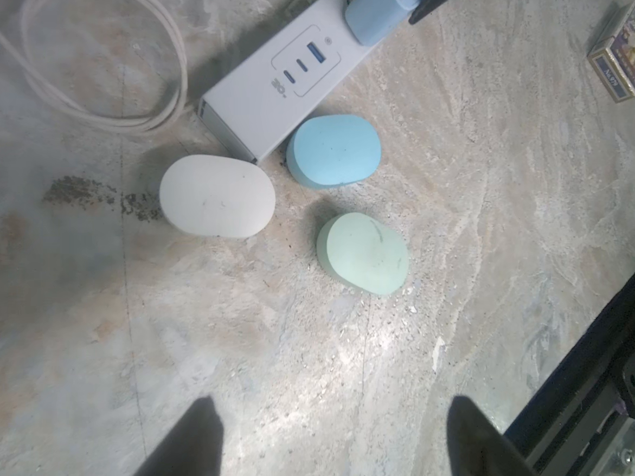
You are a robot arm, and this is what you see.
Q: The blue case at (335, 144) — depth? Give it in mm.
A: 220 mm
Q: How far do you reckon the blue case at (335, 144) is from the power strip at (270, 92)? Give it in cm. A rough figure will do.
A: 5 cm
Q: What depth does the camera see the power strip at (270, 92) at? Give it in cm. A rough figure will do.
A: 20 cm
